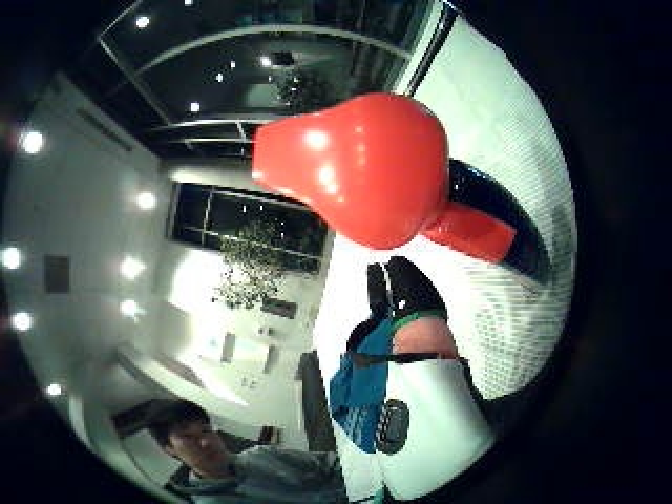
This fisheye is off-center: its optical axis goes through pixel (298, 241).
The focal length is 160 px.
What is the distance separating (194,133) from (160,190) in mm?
1591

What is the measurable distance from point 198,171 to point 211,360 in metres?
4.17

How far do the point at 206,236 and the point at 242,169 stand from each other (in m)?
2.01

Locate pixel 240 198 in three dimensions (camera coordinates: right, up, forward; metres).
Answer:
(-1.376, 1.027, 3.708)

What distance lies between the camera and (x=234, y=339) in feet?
10.20

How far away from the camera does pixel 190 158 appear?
256.1 cm

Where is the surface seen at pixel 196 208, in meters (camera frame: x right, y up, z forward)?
(-2.545, 0.808, 3.618)

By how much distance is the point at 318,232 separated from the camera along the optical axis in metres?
3.80

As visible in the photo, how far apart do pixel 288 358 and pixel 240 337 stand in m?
1.16

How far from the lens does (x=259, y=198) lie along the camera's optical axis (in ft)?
12.15

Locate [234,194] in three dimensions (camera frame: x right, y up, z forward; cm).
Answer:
(-151.9, 112.2, 364.4)

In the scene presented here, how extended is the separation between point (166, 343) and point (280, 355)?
300.4cm

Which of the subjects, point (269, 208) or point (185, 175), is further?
point (269, 208)

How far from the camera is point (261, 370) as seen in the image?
9.796 ft

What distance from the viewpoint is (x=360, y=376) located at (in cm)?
25.4

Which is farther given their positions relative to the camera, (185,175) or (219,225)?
(219,225)

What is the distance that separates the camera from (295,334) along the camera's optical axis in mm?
3151

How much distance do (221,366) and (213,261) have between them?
2.54 meters

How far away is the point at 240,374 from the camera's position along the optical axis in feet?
9.63

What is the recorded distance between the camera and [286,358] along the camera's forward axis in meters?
3.06
